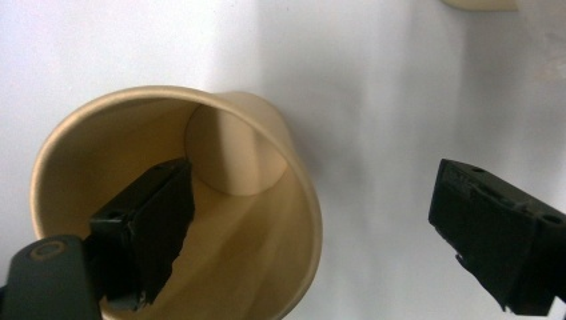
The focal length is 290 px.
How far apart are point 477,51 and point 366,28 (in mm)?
48

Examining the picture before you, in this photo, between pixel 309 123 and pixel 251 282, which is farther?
pixel 309 123

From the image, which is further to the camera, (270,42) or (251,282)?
(270,42)

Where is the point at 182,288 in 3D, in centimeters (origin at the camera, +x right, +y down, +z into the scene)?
(-3.1, 3.9, 8.8)

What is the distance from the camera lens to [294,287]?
0.073 m

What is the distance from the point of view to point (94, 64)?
139mm

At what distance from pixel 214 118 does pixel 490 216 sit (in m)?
0.115

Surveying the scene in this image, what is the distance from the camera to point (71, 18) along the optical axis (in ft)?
0.436

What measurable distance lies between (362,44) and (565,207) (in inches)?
5.09

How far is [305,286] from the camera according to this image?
7.1 cm

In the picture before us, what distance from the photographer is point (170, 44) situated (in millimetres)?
133

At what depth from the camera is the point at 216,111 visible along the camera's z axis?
0.140 meters

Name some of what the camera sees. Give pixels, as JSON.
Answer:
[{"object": "cup", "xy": [200, 200]}]

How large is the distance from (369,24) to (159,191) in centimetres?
10.8

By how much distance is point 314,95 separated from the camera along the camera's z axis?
5.32 inches

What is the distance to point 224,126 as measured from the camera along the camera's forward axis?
142 millimetres

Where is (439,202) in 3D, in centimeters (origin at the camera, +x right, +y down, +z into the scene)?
(4.7, 1.3, 8.7)
